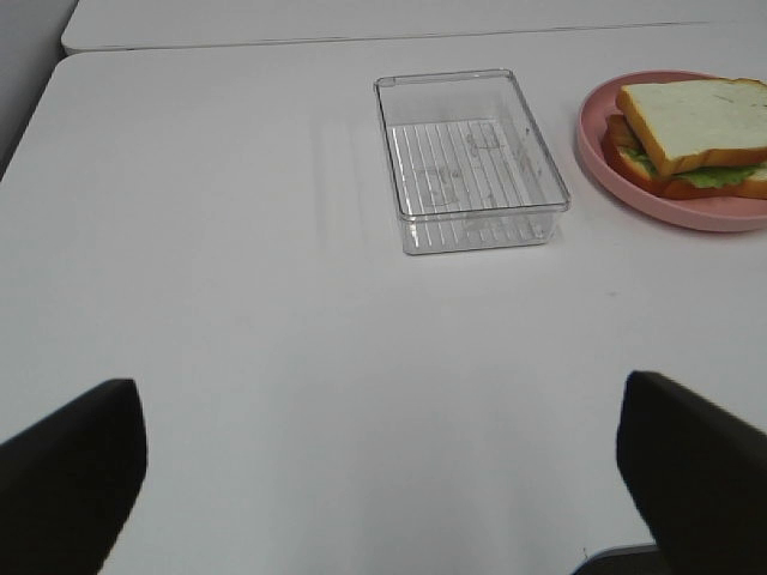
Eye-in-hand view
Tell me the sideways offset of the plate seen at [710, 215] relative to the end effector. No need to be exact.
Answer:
Around 0.27 metres to the right.
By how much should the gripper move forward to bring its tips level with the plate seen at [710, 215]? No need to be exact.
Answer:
0.35 metres along the approach axis.
